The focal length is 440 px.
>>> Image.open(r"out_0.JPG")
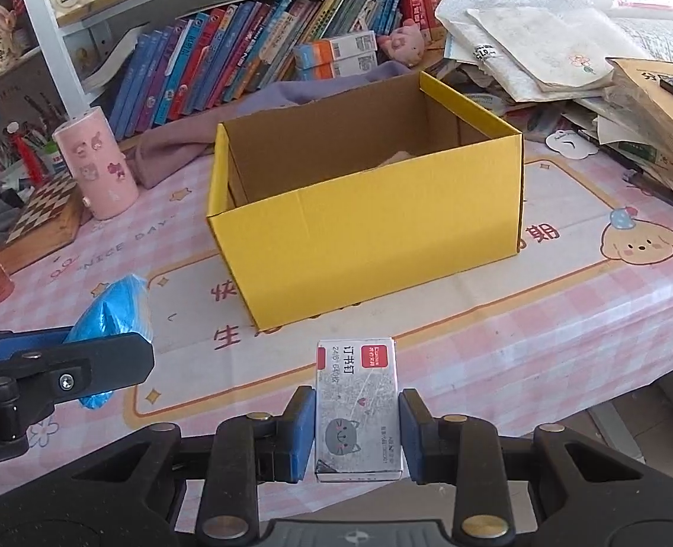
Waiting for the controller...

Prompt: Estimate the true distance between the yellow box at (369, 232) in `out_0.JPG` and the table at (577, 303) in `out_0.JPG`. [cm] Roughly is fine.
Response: 18 cm

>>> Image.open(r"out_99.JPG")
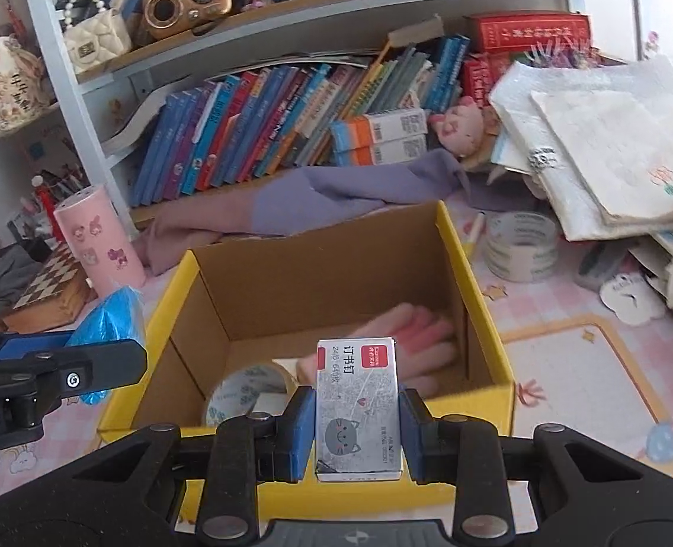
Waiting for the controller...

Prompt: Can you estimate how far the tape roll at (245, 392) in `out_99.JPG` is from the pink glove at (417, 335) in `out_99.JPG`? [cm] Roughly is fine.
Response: 16 cm

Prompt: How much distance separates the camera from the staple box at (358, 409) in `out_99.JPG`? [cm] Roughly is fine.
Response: 14 cm

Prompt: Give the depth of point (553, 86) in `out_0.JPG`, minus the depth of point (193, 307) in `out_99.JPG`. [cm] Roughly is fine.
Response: 11 cm

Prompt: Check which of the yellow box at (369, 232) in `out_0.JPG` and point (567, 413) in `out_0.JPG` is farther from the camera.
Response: point (567, 413) in `out_0.JPG`

